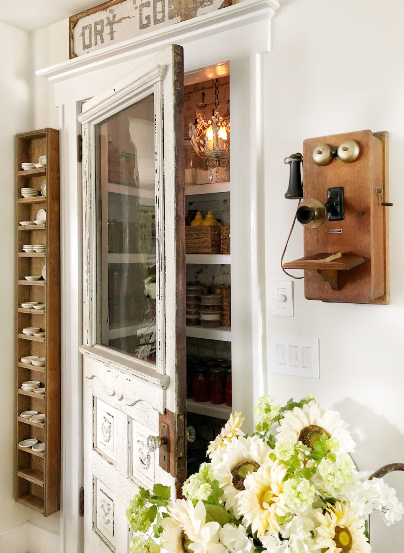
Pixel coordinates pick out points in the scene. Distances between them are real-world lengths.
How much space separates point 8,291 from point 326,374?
1.59m

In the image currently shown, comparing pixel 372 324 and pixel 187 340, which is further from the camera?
pixel 187 340

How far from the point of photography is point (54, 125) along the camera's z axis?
2236 millimetres

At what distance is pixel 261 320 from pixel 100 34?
143cm

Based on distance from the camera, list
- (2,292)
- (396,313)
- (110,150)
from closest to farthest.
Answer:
(396,313) → (110,150) → (2,292)

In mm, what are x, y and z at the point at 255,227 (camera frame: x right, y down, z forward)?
(180, -166, 1532)

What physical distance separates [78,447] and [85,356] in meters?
0.43

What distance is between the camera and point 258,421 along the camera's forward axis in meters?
1.53

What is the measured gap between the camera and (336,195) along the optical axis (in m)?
1.24

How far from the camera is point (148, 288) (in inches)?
63.1

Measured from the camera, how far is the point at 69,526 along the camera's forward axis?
2.09 m

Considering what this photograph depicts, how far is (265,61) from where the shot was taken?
1.52 m

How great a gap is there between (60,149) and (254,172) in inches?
41.4

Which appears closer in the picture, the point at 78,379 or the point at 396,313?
the point at 396,313

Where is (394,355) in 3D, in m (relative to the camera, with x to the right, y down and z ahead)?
(0.56, 0.23, 1.31)

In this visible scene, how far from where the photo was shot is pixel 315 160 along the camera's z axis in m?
1.26

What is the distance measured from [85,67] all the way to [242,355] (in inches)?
54.8

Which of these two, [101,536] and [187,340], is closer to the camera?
[101,536]

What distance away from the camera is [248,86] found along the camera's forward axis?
1.54m

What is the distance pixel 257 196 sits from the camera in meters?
1.53

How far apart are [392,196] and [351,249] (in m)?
0.22

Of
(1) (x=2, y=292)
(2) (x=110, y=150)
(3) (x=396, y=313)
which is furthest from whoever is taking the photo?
(1) (x=2, y=292)

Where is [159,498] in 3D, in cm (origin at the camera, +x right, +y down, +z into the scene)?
(-10, 53, 107)
